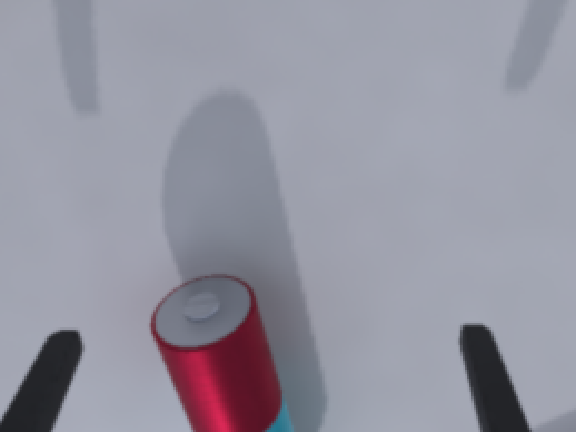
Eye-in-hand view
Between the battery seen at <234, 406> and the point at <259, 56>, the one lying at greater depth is the battery seen at <234, 406>.
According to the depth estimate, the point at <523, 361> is 15 cm from the camera.
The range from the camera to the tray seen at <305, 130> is 12 cm.
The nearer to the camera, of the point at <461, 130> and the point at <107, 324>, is the point at <461, 130>.
